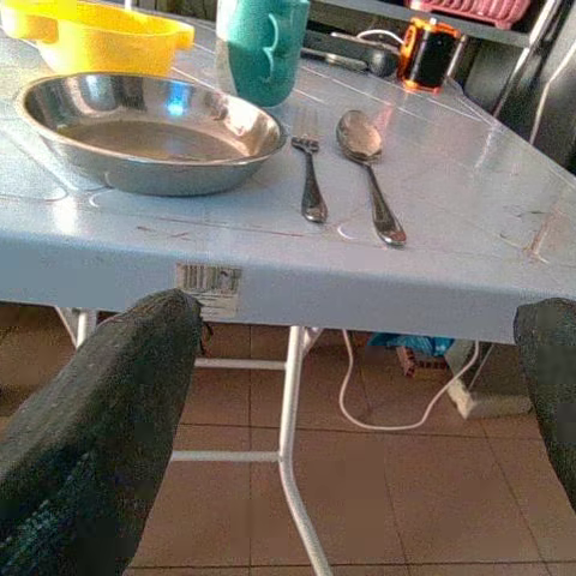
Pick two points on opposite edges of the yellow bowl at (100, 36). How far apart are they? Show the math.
True size ≈ 13.7 cm
Opposite edges: (10, 36), (192, 38)
Size in pixels = sqrt((192 - 10)^2 + (38 - 36)^2) = 182 px
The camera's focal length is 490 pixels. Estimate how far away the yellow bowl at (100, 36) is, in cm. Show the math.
Distance = focal length * true size / size in pixels = 490 * 13.7 / 182 = 36.9 cm
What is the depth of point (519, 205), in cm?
41.3
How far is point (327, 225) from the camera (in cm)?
30.6
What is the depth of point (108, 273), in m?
0.245
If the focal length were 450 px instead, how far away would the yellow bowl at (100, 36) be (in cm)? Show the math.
Distance = focal length * true size / size in pixels = 450 * 13.7 / 182 = 33.9 cm
